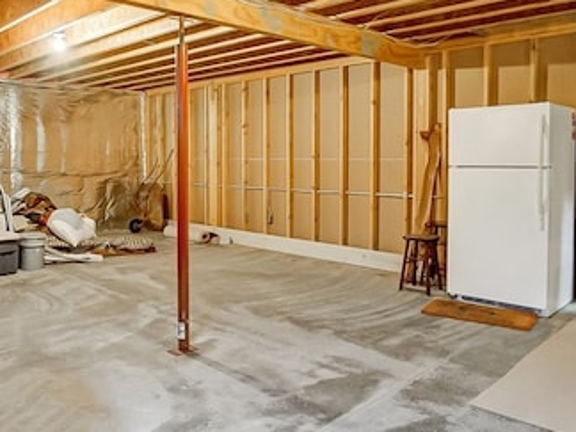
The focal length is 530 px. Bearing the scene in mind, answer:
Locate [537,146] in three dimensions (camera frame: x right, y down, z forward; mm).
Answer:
(1876, -554, 4515)

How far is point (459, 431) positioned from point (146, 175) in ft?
24.5

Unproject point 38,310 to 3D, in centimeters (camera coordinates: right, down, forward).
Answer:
(-208, 79, 420)

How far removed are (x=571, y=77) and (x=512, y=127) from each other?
1113 millimetres

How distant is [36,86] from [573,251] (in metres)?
7.12

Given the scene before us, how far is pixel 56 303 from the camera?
174 inches

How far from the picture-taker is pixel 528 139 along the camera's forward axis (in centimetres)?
455

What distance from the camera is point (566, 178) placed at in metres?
4.95

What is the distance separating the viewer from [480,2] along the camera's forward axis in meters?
4.41

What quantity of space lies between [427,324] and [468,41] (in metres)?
2.94

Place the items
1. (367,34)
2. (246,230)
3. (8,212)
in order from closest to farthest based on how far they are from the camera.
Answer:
1. (367,34)
2. (8,212)
3. (246,230)

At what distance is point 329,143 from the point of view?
6.90 meters

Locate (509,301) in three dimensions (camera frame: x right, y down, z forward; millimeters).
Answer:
(1746, 677, 4806)

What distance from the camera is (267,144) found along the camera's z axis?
295 inches

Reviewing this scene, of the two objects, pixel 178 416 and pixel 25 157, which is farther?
pixel 25 157

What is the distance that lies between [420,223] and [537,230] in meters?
1.58

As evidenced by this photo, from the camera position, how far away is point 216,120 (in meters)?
8.19

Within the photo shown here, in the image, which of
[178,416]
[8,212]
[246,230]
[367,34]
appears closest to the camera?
[178,416]

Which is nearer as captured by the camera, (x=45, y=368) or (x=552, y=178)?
(x=45, y=368)

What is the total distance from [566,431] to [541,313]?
6.65ft

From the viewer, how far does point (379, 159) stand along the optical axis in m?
6.43

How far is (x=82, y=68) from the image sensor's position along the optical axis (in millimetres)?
6656

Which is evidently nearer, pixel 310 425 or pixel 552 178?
pixel 310 425
